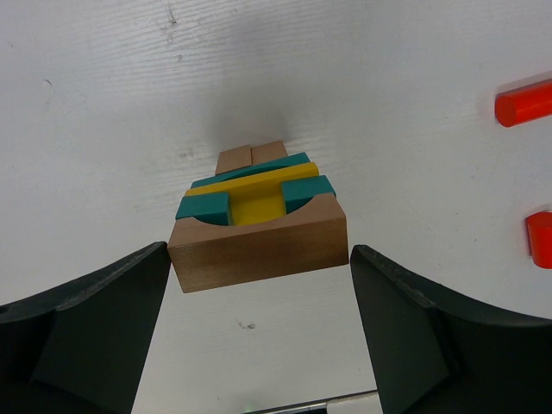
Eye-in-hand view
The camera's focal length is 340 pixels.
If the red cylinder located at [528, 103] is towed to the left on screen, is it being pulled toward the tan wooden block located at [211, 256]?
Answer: Yes.
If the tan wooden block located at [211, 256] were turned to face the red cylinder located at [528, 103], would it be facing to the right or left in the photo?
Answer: Right.
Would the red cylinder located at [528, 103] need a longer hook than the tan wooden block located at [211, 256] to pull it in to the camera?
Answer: Yes.
